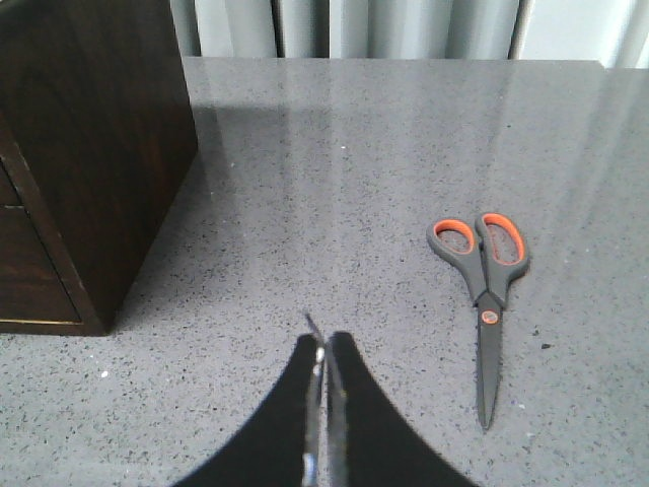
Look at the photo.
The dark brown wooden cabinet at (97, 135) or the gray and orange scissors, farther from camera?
the gray and orange scissors
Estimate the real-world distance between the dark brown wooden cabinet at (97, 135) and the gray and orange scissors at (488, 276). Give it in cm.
28.6 centimeters
